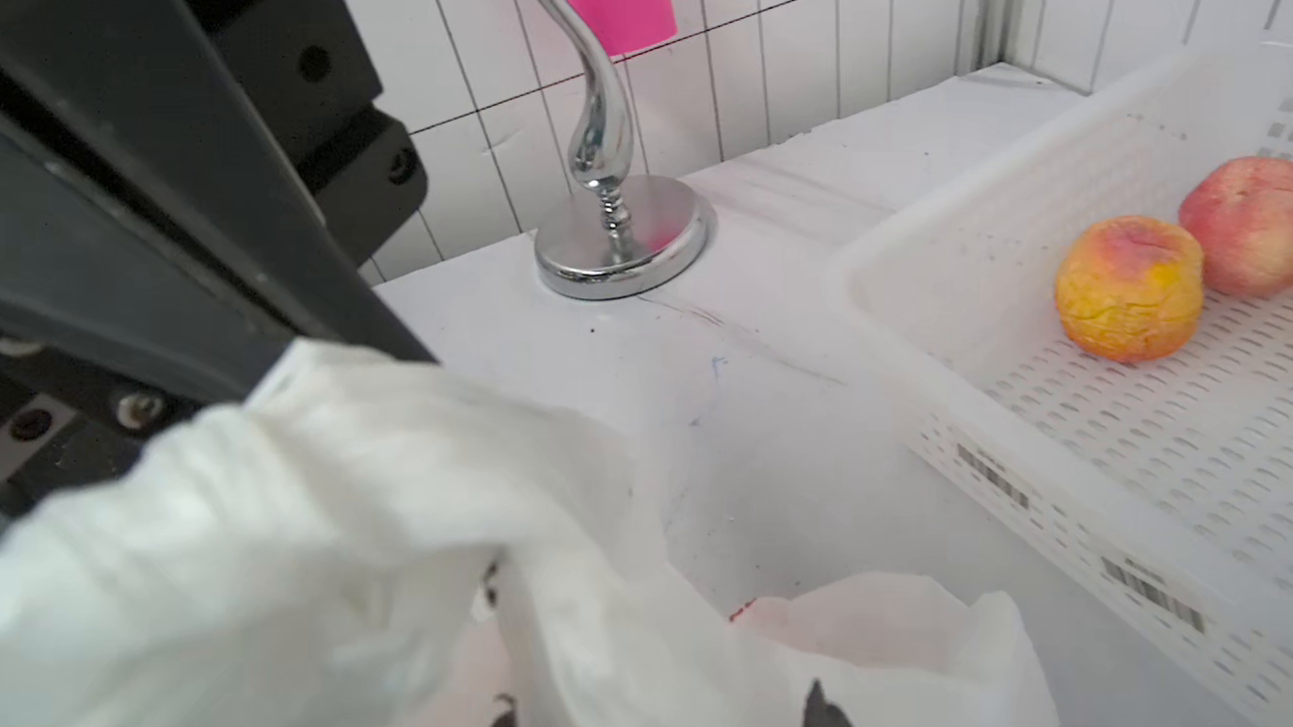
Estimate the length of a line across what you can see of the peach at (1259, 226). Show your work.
True size ≈ 7.5 cm
Opposite edges: (1231, 161), (1286, 289)
Size in the image = √((1286 − 1231)² + (289 − 161)²) = 139 px
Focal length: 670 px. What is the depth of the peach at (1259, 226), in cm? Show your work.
Depth = focal length × true size / size in the image = 670 × 7.5 / 139 = 36.2 cm
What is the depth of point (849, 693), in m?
0.128
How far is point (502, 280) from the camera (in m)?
0.588
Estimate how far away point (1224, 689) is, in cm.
25.7
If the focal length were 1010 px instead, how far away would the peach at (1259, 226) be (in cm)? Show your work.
Depth = focal length × true size / size in the image = 1010 × 7.5 / 139 = 54.5 cm
